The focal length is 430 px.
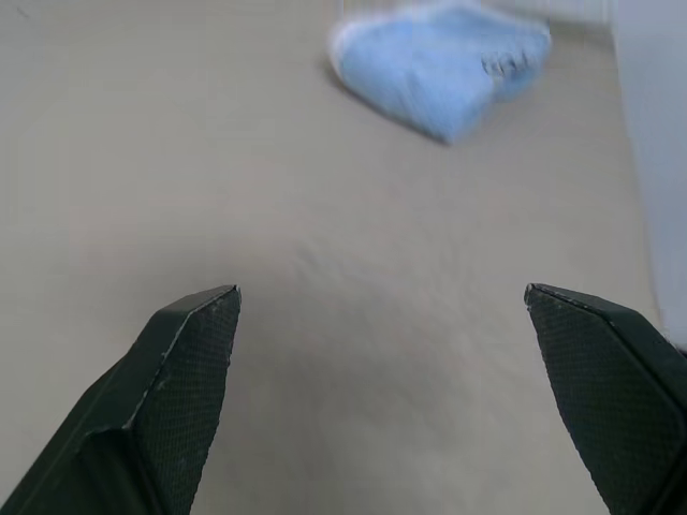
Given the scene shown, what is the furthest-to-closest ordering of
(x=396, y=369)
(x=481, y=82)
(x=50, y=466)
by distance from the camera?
1. (x=481, y=82)
2. (x=396, y=369)
3. (x=50, y=466)

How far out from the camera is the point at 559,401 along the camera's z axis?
0.294ft

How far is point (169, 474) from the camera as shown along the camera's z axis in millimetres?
65

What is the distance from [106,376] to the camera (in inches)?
2.56

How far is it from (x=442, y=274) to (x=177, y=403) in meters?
0.159

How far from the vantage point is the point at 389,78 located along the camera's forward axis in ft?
0.946

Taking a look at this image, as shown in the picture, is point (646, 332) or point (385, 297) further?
point (385, 297)

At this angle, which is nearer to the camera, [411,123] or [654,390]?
[654,390]

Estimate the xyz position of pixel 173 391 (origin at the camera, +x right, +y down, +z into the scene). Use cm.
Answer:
(-2.7, 2.1, 6.7)

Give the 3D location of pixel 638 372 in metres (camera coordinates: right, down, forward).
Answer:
(0.045, 0.018, 0.064)

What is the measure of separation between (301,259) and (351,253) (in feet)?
0.082

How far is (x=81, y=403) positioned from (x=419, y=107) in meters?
0.269

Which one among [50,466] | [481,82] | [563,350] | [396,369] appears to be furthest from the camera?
[481,82]

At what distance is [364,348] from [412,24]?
268 millimetres

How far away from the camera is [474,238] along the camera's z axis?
225 mm

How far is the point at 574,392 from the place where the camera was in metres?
0.083

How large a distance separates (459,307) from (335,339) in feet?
0.202

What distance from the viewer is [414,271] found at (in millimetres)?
205

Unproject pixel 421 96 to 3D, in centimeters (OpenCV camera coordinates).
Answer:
(5.2, -11.0, 28.3)

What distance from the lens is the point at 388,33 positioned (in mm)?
310

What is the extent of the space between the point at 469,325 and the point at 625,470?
0.121 metres

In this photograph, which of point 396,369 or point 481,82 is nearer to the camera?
point 396,369

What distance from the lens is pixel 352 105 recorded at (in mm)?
301
